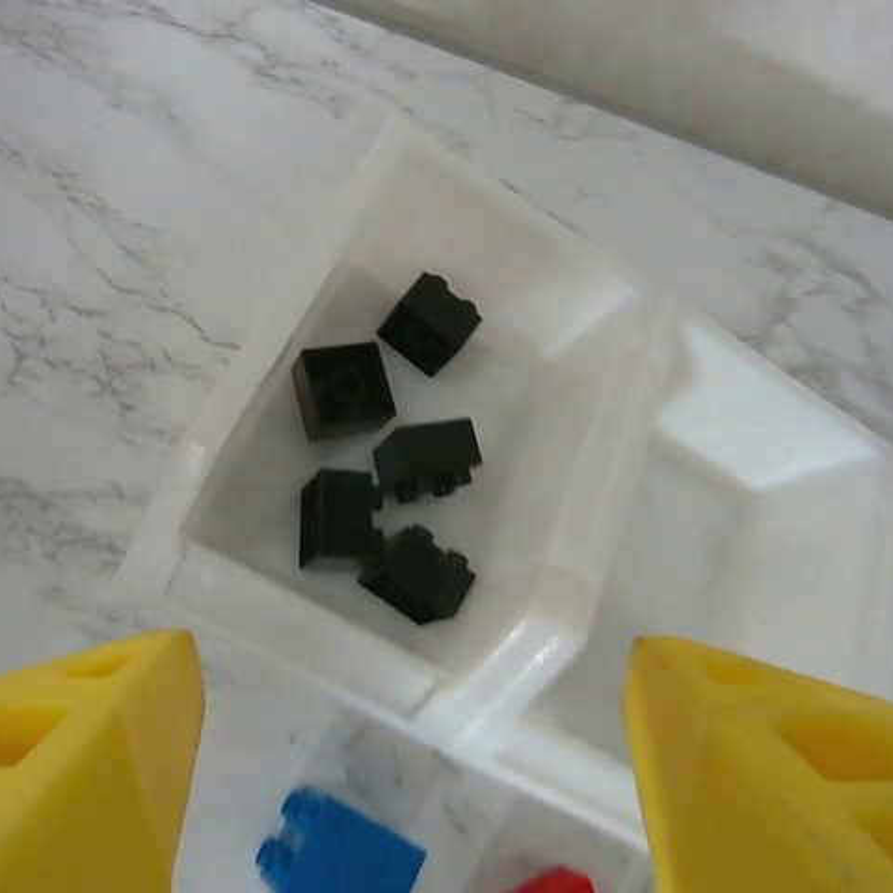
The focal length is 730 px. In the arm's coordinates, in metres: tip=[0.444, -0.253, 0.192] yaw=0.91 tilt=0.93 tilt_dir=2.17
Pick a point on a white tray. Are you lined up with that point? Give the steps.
White tray: at (278, 607)
Where the gripper would land if lowered straight down: (217, 690)
Error right in the picture ~ 0.010 m
Error up in the picture ~ 0.024 m
Picture right, in the arm's axes = (cos(yaw), sin(yaw)) = (cos(0.91), sin(0.91)) = (0.614, 0.790)
Picture up, in the arm's axes = (-sin(yaw), cos(yaw)) = (-0.790, 0.614)
Move = error right * picture right + error up * picture up = 0.010 * (0.614, 0.790) + 0.024 * (-0.790, 0.614) = (-0.013, 0.023) m
Target = tip + move = (0.444, -0.253) + (-0.013, 0.023) = (0.431, -0.230) m
Distance to move = sqrt((-0.013)**2 + 0.023**2) = 0.026 m
Lined up (within 0.02 m)? 0.026 >= 0.02, so no
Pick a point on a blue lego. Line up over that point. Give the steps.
Blue lego: at (339, 847)
Where the gripper would land if lowered straight down: (217, 690)
Error right in the picture ~ 0.036 m
Error up in the picture ~ -0.045 m
Picture right, in the arm's axes = (cos(yaw), sin(yaw)) = (cos(0.91), sin(0.91)) = (0.614, 0.790)
Picture up, in the arm's axes = (-sin(yaw), cos(yaw)) = (-0.790, 0.614)
Move = error right * picture right + error up * picture up = 0.036 * (0.614, 0.790) + (-0.045) * (-0.790, 0.614) = (0.058, 0.001) m
Target = tip + move = (0.444, -0.253) + (0.058, 0.001) = (0.502, -0.252) m
Distance to move = sqrt(0.058**2 + 0.001**2) = 0.058 m
Lined up before the move (within 0.02 m)? 0.058 >= 0.02, so no
